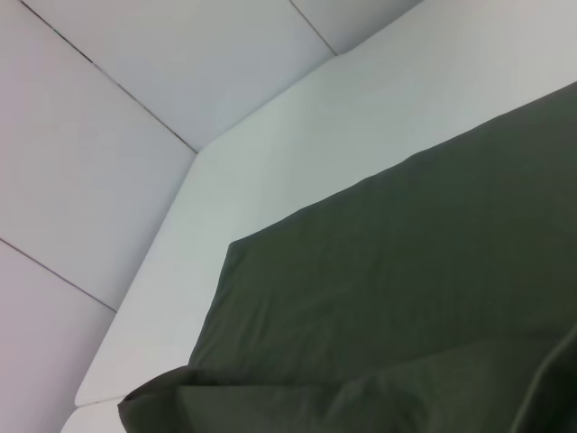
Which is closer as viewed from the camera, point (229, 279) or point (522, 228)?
point (522, 228)

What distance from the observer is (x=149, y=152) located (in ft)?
3.537

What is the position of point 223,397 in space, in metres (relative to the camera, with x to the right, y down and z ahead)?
(-0.070, 0.177, 0.541)

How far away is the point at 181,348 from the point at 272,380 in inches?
8.15

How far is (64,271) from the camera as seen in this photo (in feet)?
2.988

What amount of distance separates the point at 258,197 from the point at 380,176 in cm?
25.4

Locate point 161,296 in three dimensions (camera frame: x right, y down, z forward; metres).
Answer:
(-0.200, 0.118, 0.827)

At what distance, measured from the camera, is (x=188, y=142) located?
1143mm

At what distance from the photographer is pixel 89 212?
96.5cm

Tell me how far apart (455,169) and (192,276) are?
430 mm

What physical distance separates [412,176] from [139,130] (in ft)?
2.234

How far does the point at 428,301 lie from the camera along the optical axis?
42.8cm

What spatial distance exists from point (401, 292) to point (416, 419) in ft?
0.370

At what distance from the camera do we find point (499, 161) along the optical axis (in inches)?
18.57

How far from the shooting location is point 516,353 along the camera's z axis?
348 mm

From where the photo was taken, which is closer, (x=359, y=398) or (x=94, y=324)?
(x=359, y=398)

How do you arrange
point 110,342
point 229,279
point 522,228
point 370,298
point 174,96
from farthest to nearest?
point 174,96 > point 110,342 > point 229,279 > point 370,298 > point 522,228

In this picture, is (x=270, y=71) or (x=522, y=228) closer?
(x=522, y=228)

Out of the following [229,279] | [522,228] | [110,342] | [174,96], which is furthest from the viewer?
[174,96]

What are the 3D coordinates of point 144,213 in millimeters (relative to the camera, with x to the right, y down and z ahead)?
(-283, -9, 1039)

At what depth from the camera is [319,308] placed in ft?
1.719

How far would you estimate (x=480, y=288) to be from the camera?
0.400 metres

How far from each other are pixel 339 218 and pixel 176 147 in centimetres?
61.8
